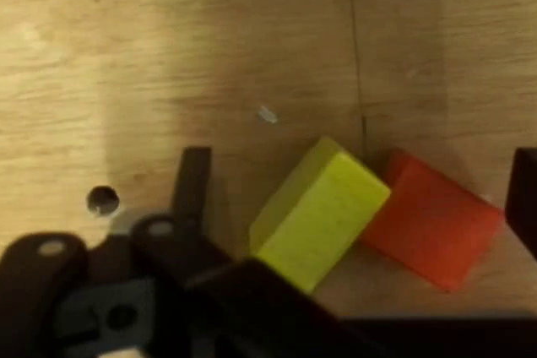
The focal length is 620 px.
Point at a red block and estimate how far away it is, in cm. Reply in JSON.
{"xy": [434, 225], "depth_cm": 17.0}
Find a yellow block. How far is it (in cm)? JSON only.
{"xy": [321, 219], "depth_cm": 15.7}
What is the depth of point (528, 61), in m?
0.183
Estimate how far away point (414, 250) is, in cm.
17.1
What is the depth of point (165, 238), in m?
0.113
